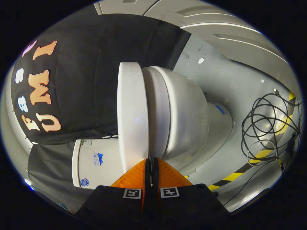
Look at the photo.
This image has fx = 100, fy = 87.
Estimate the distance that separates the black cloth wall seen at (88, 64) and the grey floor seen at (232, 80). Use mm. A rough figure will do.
1007 millimeters
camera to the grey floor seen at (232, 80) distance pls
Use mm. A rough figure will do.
345 millimeters
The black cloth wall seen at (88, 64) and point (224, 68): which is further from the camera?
the black cloth wall seen at (88, 64)
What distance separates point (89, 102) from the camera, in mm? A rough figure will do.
967 millimeters
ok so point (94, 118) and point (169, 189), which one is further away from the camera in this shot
point (94, 118)
